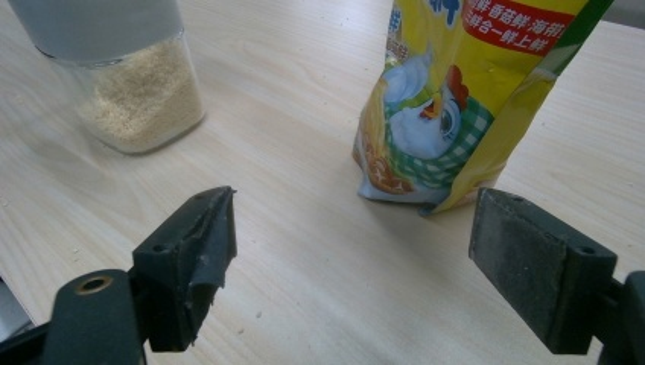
Report the depth value at point [203, 66].
A. 2.9 cm
B. 6.5 cm
C. 14.2 cm
D. 31.1 cm
Answer: D
From where this photo was taken, how far away is point [406, 126]?
A. 14.7 cm
B. 8.8 cm
Answer: A
Does point [548, 113] or point [627, 263] sit farther from the camera?
A. point [627, 263]
B. point [548, 113]
Answer: B
Estimate how far point [540, 309] lies from point [627, 263] in the physical scene.
A. 14.4 cm
B. 23.9 cm
Answer: A
Okay, point [540, 309] versus point [242, 155]: which one's closer to the camera?
A. point [540, 309]
B. point [242, 155]
Answer: A
Let me know the depth of point [373, 230].
A. 26.7 cm
B. 18.2 cm
Answer: B
Calculate the distance from point [548, 113] to point [406, 126].
A. 57.3 cm
B. 103.2 cm
C. 17.7 cm
D. 31.8 cm
Answer: C
